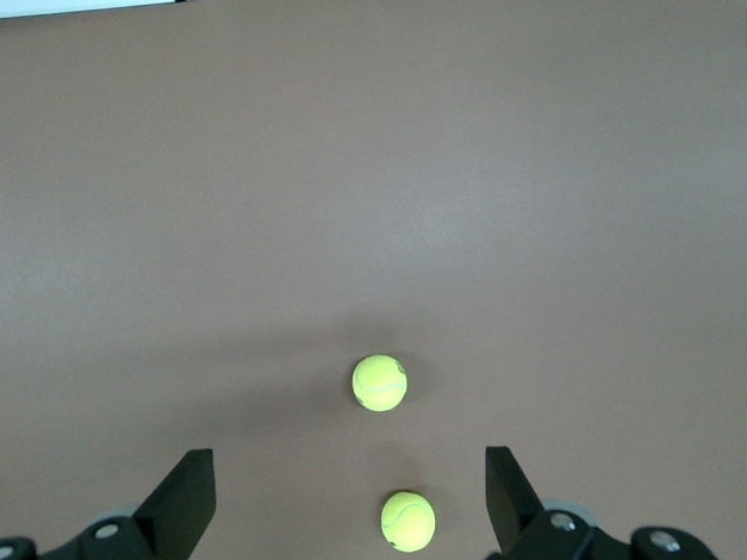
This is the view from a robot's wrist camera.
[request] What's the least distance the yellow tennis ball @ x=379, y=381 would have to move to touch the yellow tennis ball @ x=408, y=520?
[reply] 11.6 centimeters
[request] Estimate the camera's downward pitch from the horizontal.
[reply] 89 deg
